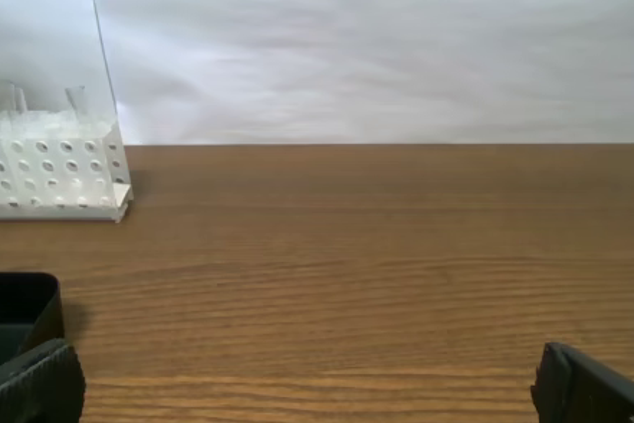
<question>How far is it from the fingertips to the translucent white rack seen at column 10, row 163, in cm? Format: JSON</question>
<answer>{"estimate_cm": 42.9}</answer>
